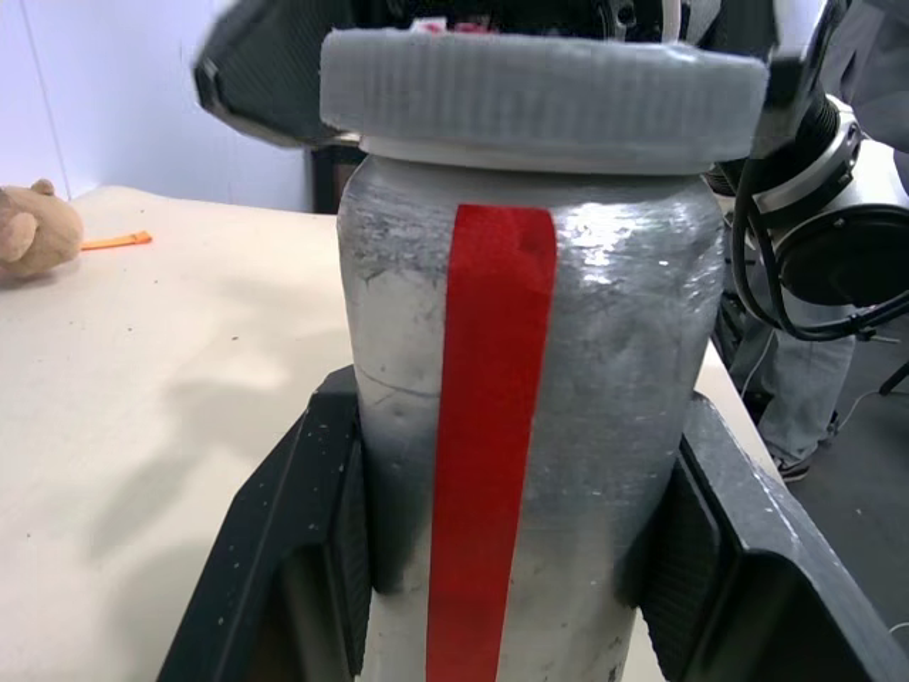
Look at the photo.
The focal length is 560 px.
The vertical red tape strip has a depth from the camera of 5 cm.
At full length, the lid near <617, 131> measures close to 5 cm.
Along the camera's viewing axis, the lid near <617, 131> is 5 cm out.
